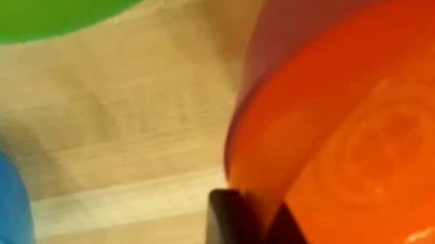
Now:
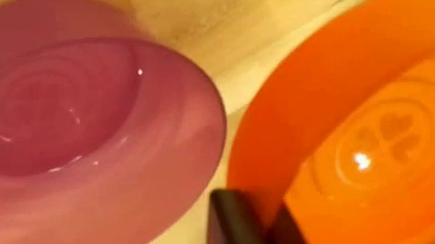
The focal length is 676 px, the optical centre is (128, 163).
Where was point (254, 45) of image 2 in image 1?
out of view
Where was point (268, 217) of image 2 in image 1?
on the gripper
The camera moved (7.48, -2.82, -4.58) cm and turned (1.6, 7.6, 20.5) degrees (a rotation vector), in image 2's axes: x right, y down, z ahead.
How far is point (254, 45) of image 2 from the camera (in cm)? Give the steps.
In image 1: out of view, so can't triangulate
Depth by eye ≈ 28.7 cm
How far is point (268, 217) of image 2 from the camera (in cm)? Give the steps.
In image 1: it moves with the camera, so can't triangulate
Depth by eye ≈ 15.2 cm
